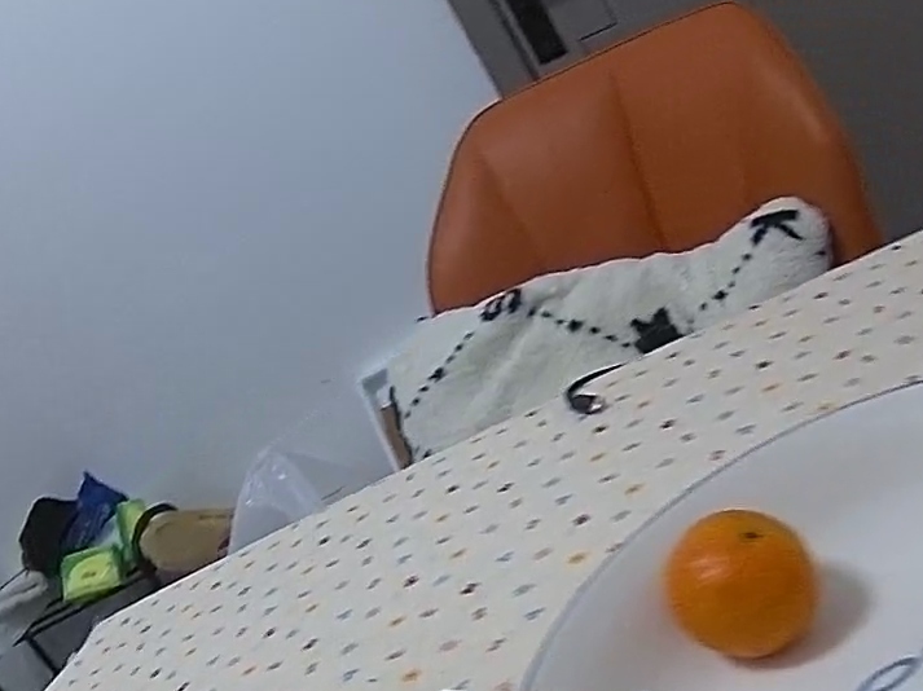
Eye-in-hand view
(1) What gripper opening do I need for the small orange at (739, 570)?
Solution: Somewhere near 4.1 cm.
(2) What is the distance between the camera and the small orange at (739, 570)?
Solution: 25.5 cm from the camera.
